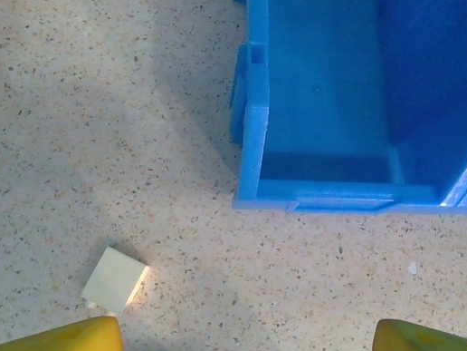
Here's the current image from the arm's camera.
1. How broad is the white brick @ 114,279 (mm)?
34
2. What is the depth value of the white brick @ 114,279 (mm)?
245
